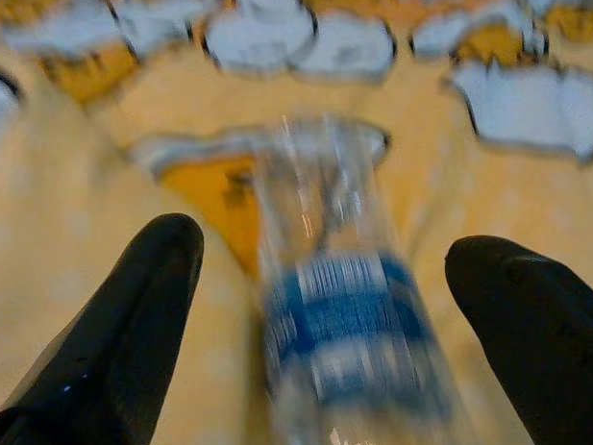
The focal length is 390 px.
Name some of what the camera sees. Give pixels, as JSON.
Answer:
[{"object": "clear plastic bottle", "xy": [343, 314]}]

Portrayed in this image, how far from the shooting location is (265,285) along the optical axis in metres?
0.162

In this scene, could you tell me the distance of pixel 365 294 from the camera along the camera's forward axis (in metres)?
0.130

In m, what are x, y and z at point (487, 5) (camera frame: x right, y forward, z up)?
(0.191, 0.387, 0.217)

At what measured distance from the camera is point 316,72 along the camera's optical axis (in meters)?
0.306

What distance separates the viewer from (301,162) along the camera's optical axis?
22.6 cm

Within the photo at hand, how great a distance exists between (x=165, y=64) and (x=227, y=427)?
28.7 cm

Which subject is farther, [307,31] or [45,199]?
[307,31]

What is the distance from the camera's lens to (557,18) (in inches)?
14.63

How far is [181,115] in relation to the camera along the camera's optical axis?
0.267 meters

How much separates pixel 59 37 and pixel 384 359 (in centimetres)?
39.9

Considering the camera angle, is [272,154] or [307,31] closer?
[272,154]

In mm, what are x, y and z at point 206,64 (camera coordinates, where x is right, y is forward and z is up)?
(-74, 317, 129)

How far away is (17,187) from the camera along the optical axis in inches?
5.72

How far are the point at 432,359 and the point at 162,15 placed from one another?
1.331ft

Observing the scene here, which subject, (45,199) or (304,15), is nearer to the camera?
(45,199)

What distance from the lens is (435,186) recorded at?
0.216 m

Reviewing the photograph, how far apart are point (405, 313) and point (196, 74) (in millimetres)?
257
